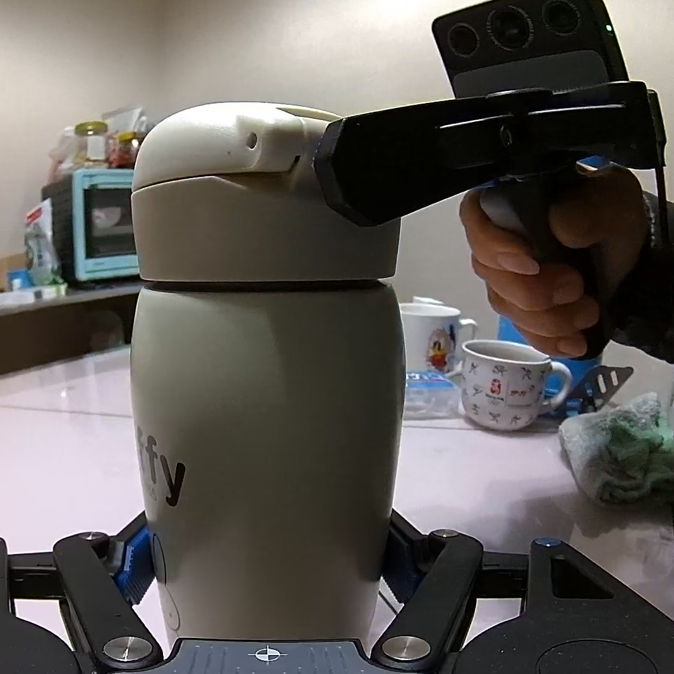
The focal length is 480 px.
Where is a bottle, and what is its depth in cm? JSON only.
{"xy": [270, 369], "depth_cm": 8.2}
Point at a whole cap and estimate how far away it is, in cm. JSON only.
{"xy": [228, 204], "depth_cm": 7.5}
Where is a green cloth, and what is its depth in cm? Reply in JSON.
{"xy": [625, 452], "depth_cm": 27.6}
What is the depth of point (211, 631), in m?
0.101
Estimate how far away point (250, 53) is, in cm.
112.2
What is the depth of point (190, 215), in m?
0.077
